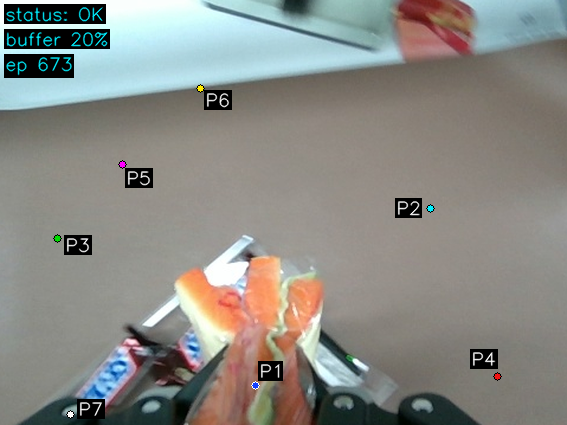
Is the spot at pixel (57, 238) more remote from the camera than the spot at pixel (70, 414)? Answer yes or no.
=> yes
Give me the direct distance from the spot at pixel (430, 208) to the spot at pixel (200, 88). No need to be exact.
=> roughly 29 cm
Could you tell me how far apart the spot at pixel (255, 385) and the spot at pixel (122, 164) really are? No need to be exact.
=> roughly 42 cm
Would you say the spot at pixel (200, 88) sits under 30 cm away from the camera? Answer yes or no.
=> no
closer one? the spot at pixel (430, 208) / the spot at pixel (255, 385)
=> the spot at pixel (255, 385)
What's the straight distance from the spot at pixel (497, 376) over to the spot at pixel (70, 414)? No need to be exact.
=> roughly 45 cm
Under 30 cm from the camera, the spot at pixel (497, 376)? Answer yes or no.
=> no
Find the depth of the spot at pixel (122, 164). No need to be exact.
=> roughly 50 cm
